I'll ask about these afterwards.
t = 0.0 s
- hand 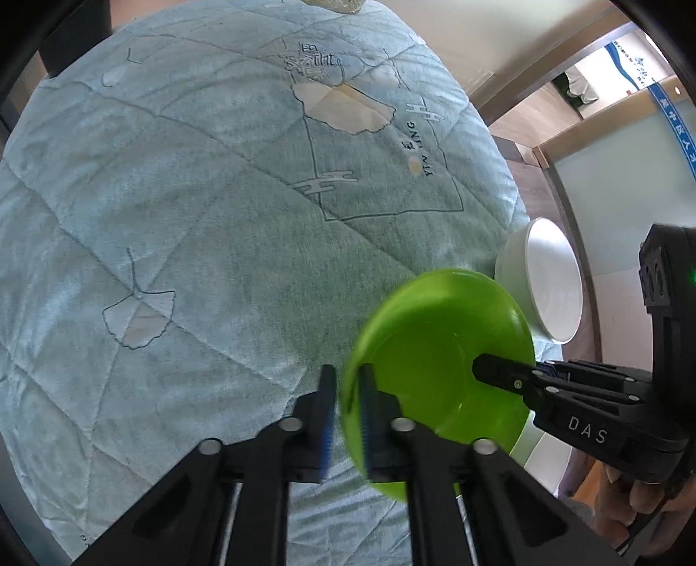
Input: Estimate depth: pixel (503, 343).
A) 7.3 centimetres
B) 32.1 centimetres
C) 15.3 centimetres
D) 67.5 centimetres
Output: C)
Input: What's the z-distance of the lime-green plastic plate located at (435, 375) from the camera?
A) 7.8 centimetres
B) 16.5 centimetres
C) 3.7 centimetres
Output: B)
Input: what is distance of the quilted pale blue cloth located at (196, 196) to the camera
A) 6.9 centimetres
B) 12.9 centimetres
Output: B)
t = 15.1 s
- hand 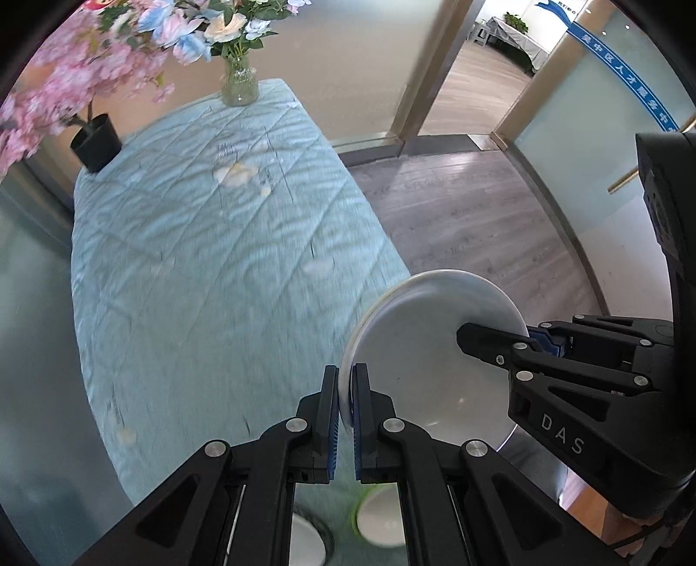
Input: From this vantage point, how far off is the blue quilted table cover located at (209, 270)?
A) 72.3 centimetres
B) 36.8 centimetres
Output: B)
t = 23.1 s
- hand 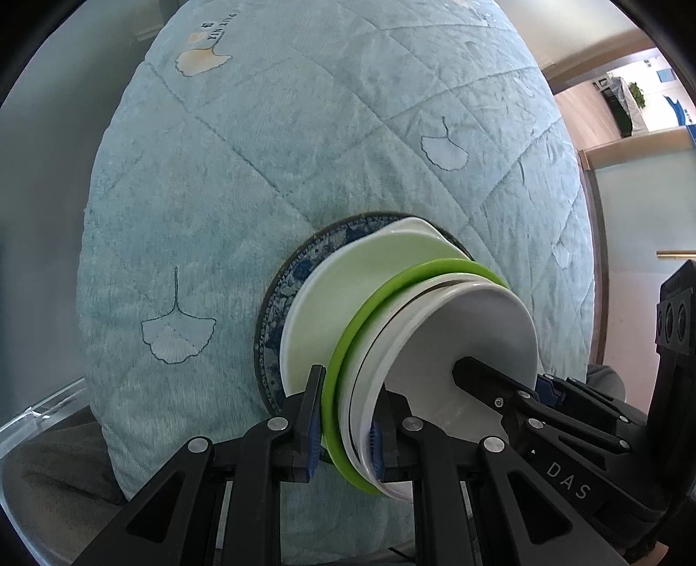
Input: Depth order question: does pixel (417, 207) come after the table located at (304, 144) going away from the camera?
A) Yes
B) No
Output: A)
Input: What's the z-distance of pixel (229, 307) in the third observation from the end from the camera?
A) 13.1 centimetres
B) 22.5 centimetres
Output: A)
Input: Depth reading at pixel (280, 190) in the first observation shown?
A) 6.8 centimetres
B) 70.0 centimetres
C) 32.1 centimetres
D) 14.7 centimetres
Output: D)
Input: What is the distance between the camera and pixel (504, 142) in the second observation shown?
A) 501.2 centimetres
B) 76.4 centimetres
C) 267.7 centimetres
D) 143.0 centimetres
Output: D)
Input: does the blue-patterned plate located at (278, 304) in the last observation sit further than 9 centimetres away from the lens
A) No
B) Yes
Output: B)
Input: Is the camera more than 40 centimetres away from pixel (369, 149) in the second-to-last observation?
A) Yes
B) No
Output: A)
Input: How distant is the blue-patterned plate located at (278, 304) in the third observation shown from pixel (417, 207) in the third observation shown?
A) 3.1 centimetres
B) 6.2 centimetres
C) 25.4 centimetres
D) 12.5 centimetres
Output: D)
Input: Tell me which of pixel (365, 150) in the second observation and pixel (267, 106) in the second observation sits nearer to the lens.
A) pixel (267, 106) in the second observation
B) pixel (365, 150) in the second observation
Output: A)
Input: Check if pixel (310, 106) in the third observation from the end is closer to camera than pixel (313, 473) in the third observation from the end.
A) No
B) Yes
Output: A)
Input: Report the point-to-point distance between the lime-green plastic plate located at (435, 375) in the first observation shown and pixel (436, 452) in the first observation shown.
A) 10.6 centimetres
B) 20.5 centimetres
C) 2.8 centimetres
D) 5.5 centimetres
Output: A)
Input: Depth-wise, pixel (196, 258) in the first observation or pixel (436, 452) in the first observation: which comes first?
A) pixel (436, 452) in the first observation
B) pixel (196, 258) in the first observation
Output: A)
